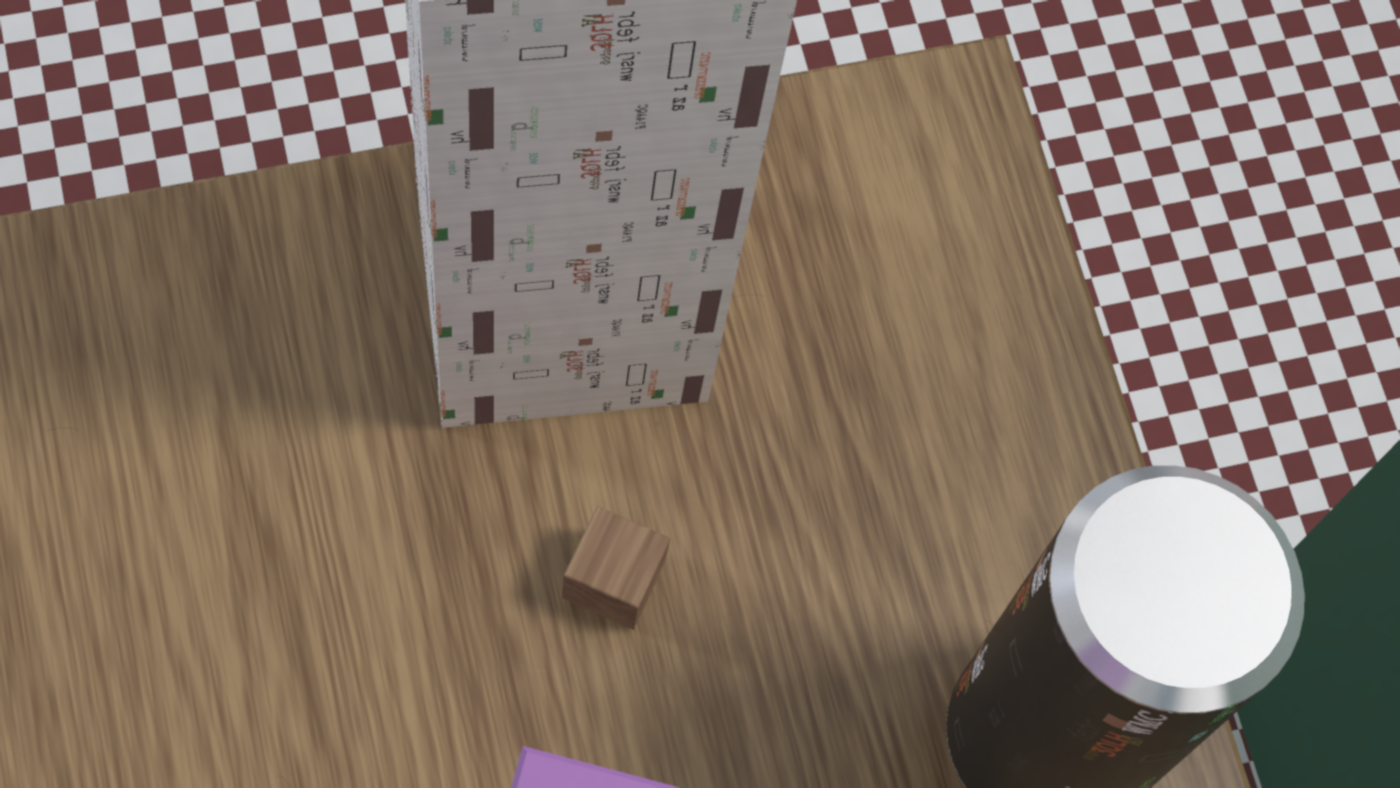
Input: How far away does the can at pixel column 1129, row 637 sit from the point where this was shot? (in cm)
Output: 49.9 cm.
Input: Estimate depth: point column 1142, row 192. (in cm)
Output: 170.4 cm.
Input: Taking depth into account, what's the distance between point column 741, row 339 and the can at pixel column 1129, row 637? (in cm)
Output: 19.1 cm.
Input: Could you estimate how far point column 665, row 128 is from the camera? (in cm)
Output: 50.5 cm.
